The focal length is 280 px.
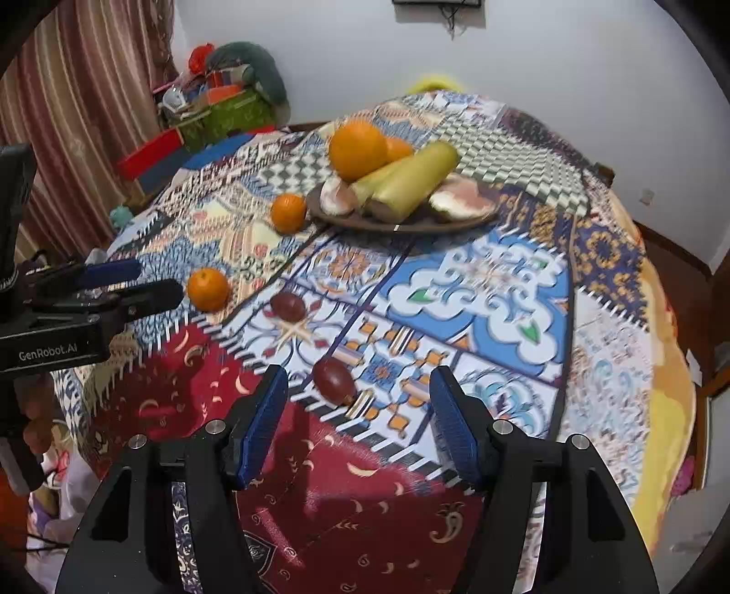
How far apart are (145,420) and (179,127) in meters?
1.795

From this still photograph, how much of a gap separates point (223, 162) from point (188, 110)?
141.1cm

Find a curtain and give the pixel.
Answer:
(77,92)

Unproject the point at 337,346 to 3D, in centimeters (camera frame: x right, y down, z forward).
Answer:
(-1.1, 2.6, 16.8)

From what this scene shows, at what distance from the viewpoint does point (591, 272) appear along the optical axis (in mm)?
195

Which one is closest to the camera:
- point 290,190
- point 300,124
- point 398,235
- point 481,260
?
point 481,260

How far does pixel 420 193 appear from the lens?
219 mm

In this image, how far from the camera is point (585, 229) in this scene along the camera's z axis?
217mm

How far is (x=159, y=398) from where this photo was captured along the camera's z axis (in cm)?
14.3

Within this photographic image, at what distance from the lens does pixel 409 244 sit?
221 mm

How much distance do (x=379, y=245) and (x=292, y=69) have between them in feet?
5.343

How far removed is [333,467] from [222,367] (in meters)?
0.093

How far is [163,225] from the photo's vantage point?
344 millimetres

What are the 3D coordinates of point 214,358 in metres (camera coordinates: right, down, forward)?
(-0.093, 0.037, 0.167)

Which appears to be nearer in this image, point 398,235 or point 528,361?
point 528,361

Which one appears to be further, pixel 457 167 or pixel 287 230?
pixel 457 167

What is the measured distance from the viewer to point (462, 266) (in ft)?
0.648

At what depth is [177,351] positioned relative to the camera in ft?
0.560
